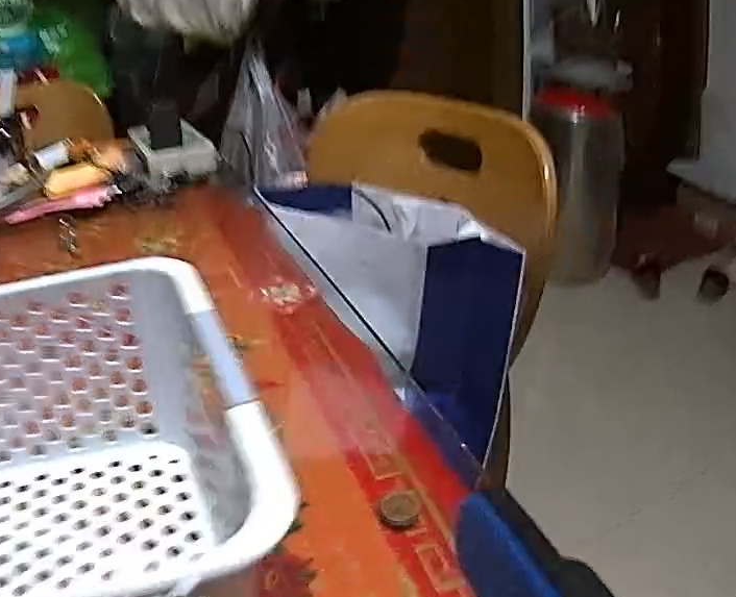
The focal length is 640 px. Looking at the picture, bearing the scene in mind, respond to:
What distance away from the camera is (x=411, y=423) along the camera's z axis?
405 millimetres

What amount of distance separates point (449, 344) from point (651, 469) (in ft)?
3.33

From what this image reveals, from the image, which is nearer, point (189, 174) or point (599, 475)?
point (189, 174)

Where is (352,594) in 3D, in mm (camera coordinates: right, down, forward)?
(-1, 142, 290)

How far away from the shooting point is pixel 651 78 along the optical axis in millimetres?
2600

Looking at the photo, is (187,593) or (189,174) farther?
(189,174)

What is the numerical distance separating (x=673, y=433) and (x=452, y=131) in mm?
1184

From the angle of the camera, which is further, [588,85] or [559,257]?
[559,257]

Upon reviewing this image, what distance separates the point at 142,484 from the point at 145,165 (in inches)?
23.17

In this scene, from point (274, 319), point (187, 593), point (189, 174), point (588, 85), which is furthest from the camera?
point (588, 85)

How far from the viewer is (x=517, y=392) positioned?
168.9 centimetres

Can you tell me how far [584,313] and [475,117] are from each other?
1481mm

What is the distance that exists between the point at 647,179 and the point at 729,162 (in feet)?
1.39

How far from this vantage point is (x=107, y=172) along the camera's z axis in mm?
759

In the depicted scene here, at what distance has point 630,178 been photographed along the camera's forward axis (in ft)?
8.79

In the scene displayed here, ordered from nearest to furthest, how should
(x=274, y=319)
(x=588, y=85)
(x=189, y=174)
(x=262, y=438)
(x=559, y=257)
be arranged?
(x=262, y=438)
(x=274, y=319)
(x=189, y=174)
(x=588, y=85)
(x=559, y=257)

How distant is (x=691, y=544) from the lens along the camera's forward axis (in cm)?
122.2

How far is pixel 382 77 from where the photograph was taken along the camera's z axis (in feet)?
4.07

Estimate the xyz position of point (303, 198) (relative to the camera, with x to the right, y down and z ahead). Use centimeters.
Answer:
(-8.1, -12.9, 82.3)

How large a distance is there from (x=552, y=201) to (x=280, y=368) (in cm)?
33.2

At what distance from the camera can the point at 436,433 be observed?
1.297 ft

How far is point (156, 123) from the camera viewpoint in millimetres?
804

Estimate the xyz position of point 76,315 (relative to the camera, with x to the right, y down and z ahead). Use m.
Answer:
(-0.155, 0.009, 0.320)
